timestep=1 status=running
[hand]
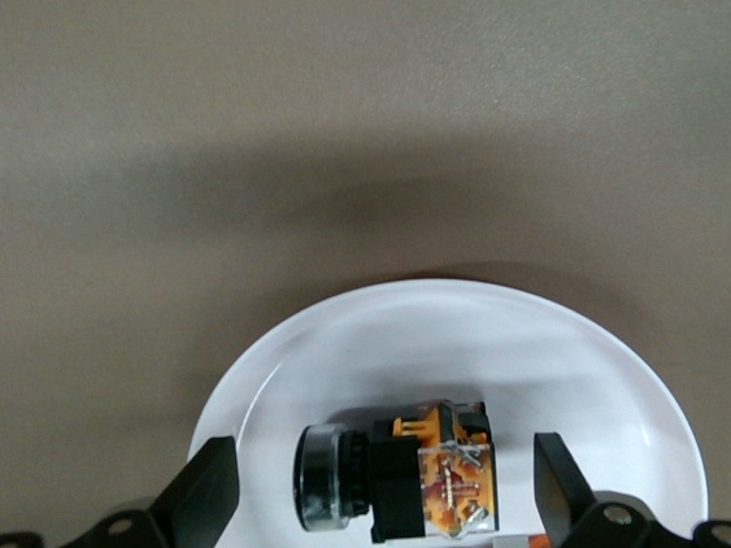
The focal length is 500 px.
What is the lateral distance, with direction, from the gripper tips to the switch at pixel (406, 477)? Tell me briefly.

0.7 centimetres to the right.

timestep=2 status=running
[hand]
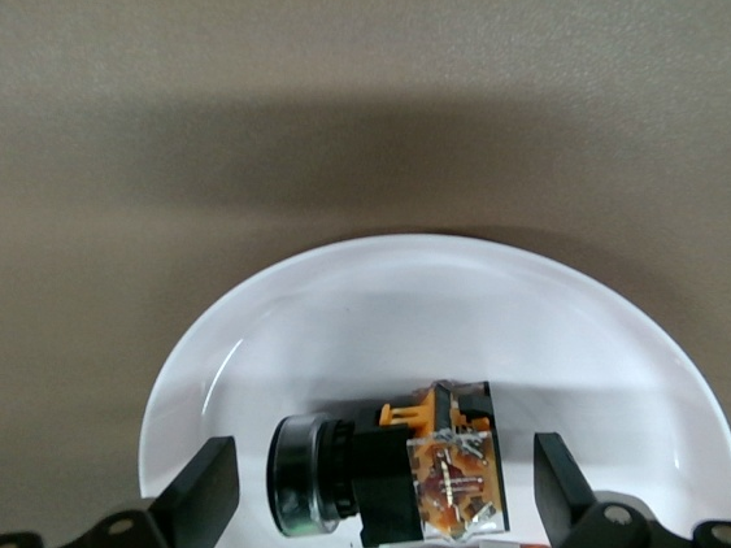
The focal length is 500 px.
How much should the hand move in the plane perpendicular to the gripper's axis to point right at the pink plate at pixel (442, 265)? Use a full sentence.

1.7 centimetres to the right and 6.0 centimetres up should do it.

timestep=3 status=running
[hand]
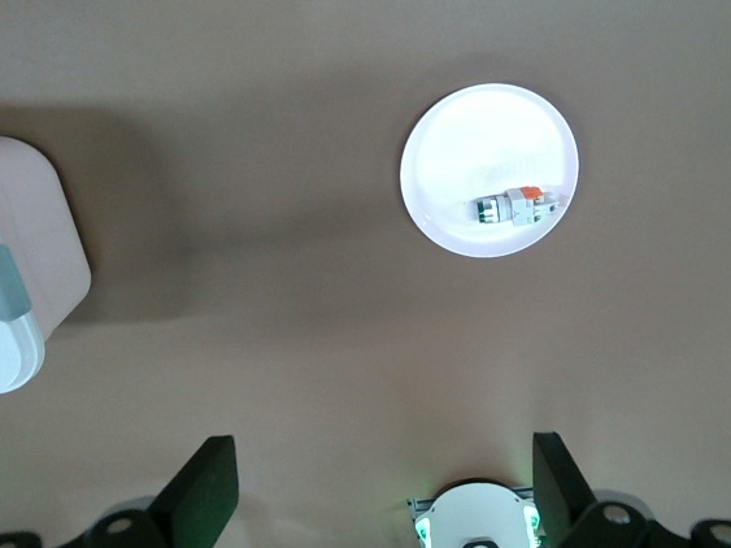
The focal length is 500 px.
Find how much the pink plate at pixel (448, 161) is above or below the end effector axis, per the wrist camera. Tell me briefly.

You need 12.0 centimetres up.

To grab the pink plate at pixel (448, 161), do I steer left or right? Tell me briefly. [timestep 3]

From what I can see, right.

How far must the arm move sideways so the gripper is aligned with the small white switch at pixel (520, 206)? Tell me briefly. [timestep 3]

Looks like 11.8 centimetres to the right.

